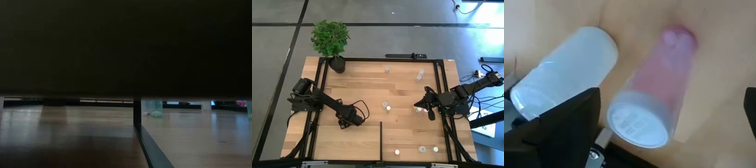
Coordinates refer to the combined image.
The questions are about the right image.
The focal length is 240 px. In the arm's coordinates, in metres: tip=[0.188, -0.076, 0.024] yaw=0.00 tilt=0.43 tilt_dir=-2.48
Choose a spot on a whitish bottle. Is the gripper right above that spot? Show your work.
Whitish bottle: at (563, 72)
Spot straight below the gripper: (671, 101)
Error right in the image ≈ -0.057 m
Error up in the image ≈ 0.004 m
Image right, in the arm's axes = (cos(yaw), sin(yaw)) = (cos(0.00), sin(0.00)) = (1.000, 0.000)
Image up, in the arm's axes = (-sin(yaw), cos(yaw)) = (0.000, 1.000)
Move = error right * image right + error up * image up = -0.057 * (1.000, 0.000) + 0.004 * (0.000, 1.000) = (-0.057, 0.004) m
Target = tip + move = (0.188, -0.076) + (-0.057, 0.004) = (0.131, -0.072) m
Length of the move = sqrt((-0.057)^2 + 0.004^2) = 0.057 m
Lined up (within 0.02 m)? 0.057 >= 0.02, so no
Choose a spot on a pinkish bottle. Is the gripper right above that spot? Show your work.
Pinkish bottle: at (655, 97)
Spot straight below the gripper: (671, 101)
Error right in the image ≈ -0.002 m
Error up in the image ≈ 0.017 m
Image right, in the arm's axes = (cos(yaw), sin(yaw)) = (cos(0.00), sin(0.00)) = (1.000, 0.000)
Image up, in the arm's axes = (-sin(yaw), cos(yaw)) = (0.000, 1.000)
Move = error right * image right + error up * image up = -0.002 * (1.000, 0.000) + 0.017 * (0.000, 1.000) = (-0.002, 0.017) m
Target = tip + move = (0.188, -0.076) + (-0.002, 0.017) = (0.186, -0.059) m
Length of the move = sqrt((-0.002)^2 + 0.017^2) = 0.017 m
Lined up (within 0.02 m)? 0.017 < 0.02, so yes
